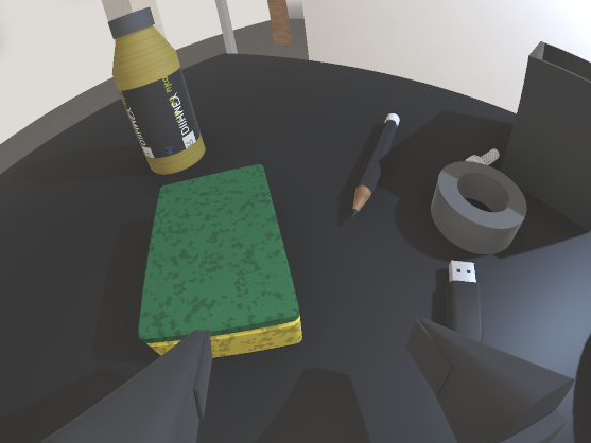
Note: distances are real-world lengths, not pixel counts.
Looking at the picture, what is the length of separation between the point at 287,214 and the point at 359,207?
0.130 ft

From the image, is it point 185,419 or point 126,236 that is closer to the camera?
point 185,419

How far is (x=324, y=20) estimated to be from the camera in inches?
22.58

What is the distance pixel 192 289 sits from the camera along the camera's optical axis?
3.98 inches

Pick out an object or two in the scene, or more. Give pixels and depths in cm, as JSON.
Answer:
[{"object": "bottle", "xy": [155, 93], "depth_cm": 16.2}, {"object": "bolt", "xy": [485, 158], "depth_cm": 16.9}, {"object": "bin", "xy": [561, 138], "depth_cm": 12.2}, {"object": "pencil", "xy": [375, 163], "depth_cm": 17.4}, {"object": "sponge", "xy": [219, 267], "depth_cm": 10.8}]

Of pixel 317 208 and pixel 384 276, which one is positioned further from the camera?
pixel 317 208

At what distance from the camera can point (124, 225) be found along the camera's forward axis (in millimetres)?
169

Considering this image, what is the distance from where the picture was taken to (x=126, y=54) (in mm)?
142

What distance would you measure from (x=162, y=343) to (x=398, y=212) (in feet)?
0.433

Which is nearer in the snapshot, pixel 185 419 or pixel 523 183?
pixel 185 419

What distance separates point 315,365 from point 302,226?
7.4cm

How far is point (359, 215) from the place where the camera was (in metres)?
0.160

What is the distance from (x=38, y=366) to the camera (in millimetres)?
99

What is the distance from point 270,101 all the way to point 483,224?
23.0 centimetres

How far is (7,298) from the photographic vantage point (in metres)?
0.127

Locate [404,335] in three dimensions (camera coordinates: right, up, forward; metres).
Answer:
(0.045, -0.046, 0.110)

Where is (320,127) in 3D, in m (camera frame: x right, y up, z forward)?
(0.022, 0.075, 0.231)

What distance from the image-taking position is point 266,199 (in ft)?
0.435
